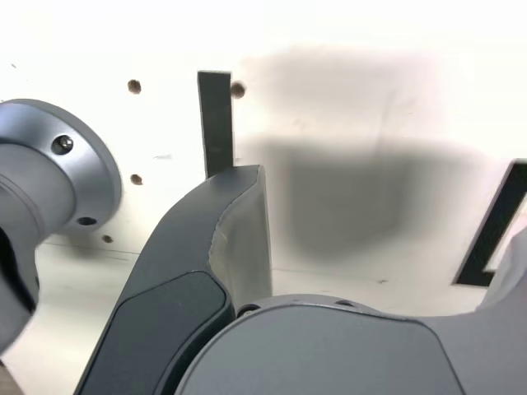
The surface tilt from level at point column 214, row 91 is 0°.
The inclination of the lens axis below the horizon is 58°.
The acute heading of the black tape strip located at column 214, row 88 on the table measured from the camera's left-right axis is 89°.
